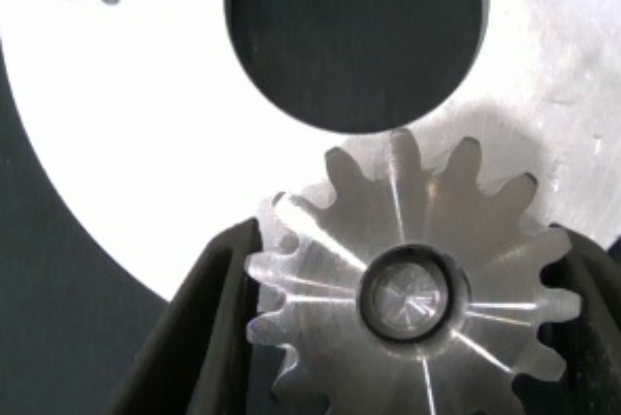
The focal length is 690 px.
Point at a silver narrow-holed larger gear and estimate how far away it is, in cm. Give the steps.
Position in the image: (415, 308)
Opposite edges: (279, 301), (570, 292)
Size in pixels = √((570 - 279)² + (301 - 292)²) = 291 px
Actual size ≈ 4.2 cm
Distance from the camera = focal length × actual size / size in pixels = 690 × 4.2 / 291 = 10.0 cm
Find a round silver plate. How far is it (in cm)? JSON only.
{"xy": [167, 148], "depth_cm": 13.0}
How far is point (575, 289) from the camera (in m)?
0.104
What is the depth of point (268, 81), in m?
0.136
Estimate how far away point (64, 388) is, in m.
0.139
